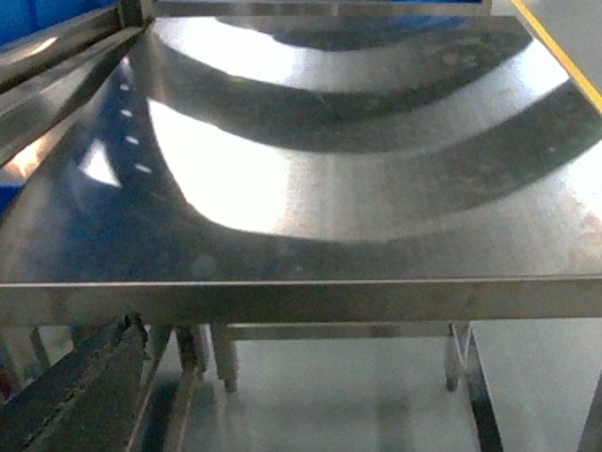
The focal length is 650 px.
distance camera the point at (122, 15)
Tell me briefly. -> Estimated at 92.5 centimeters.
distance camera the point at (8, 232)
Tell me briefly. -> Estimated at 50.3 centimeters.
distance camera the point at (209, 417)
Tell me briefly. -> Estimated at 136.6 centimeters.
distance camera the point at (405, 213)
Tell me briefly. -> Estimated at 50.8 centimeters.
